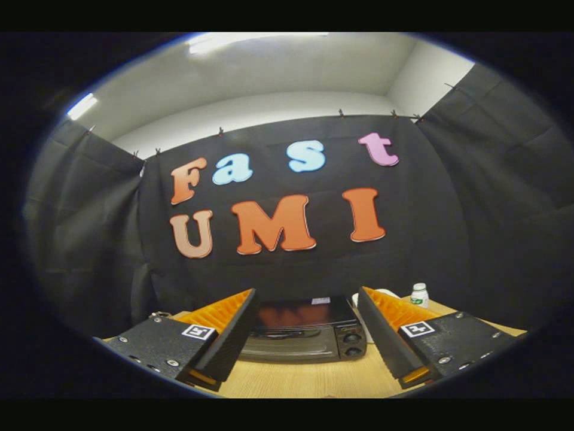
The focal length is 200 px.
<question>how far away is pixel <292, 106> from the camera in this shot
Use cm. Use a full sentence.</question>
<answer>The z-distance from the camera to pixel <292, 106> is 167.6 cm.</answer>
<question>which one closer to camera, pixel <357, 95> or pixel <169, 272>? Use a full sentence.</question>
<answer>Looking at pixel <357, 95> and pixel <169, 272>, what sits nearer the lens is pixel <169, 272>.</answer>
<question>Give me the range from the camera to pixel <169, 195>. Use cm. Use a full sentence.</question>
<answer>The depth at pixel <169, 195> is 105.7 cm.</answer>
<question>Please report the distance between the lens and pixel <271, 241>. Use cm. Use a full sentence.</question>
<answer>Pixel <271, 241> appears at a camera distance of 91.0 cm.</answer>
